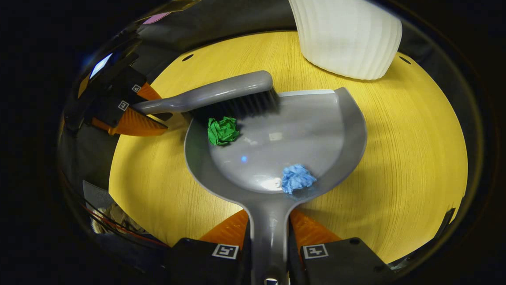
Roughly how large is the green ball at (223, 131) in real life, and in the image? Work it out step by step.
Physical span ≈ 3.9 cm
Endpoints: (207, 133), (238, 130)
Apparent span = √((238 − 207)² + (133 − 130)²) = 31 px
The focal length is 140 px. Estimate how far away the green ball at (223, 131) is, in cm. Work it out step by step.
Distance from the camera = focal length × physical span / apparent span = 140 × 3.9 / 31 = 17.6 cm
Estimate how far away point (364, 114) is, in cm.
16.1
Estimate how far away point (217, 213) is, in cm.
14.5
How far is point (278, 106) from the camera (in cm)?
18.0
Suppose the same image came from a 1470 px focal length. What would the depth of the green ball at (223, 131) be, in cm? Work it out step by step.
Distance from the camera = focal length × physical span / apparent span = 1470 × 3.9 / 31 = 184.9 cm
